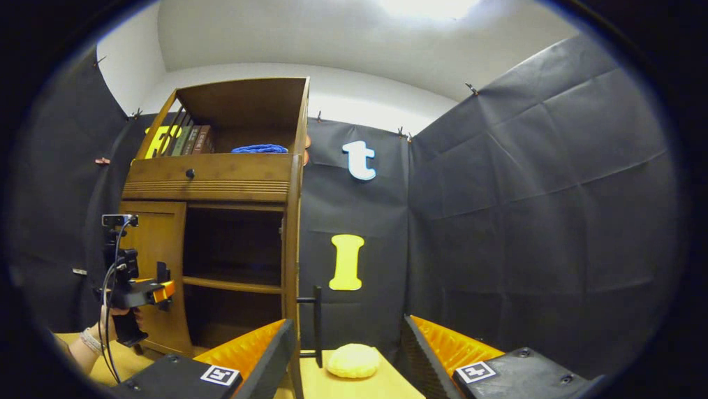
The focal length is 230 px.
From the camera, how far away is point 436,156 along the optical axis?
111.4cm

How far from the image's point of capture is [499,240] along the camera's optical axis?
67.2cm

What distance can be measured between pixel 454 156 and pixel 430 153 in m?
0.203

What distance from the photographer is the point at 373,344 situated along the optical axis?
38.38 inches

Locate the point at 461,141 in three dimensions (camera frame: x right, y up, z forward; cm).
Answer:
(51.0, 32.2, 95.6)

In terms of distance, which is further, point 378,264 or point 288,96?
point 378,264

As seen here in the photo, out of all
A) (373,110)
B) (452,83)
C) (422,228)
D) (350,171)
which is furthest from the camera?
(452,83)

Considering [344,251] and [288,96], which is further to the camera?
[344,251]

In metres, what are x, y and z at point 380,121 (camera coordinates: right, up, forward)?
(0.194, 0.647, 1.551)

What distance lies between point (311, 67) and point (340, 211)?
178.7 centimetres

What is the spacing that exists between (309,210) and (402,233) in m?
0.523

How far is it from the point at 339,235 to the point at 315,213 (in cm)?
17.3

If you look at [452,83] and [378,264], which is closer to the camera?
[378,264]

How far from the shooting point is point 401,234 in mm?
1199

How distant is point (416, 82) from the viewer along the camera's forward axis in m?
2.115

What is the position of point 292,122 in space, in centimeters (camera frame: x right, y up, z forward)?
(-28.5, 42.0, 98.6)

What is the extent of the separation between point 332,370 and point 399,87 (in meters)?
2.553

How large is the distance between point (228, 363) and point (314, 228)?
1.022 metres

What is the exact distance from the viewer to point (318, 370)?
1.746 feet

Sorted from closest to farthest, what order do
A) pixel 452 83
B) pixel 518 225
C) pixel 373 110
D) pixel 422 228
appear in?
1. pixel 518 225
2. pixel 422 228
3. pixel 373 110
4. pixel 452 83

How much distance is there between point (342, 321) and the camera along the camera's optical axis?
98.2 cm

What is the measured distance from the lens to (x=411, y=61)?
5.983 feet

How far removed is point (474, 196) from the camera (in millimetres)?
831
